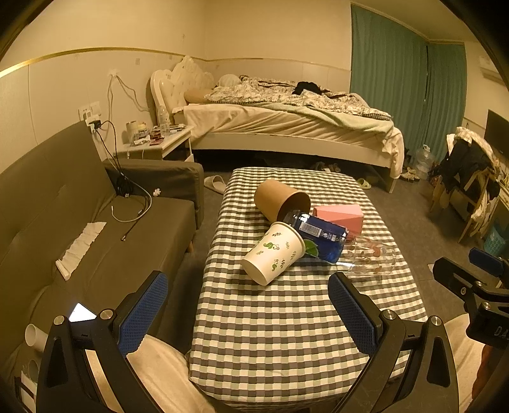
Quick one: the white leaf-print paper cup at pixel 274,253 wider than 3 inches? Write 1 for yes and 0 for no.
0
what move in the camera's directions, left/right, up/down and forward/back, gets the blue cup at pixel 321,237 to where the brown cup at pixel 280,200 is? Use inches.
left 2.3 inches; up 2.4 inches; forward 1.7 inches
